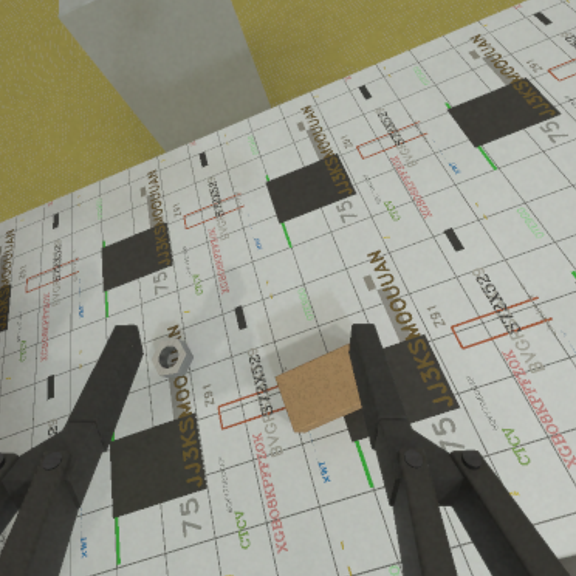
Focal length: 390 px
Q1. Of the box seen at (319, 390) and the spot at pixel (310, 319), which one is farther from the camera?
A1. spot at pixel (310, 319)

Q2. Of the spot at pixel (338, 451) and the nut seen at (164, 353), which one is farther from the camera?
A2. nut seen at (164, 353)

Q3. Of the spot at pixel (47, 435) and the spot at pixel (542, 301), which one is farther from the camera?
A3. spot at pixel (47, 435)

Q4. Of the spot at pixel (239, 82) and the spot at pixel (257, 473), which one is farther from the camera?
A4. spot at pixel (239, 82)

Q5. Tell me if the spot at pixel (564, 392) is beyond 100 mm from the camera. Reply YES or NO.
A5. YES

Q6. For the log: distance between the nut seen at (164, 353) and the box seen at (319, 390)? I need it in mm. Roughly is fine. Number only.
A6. 132

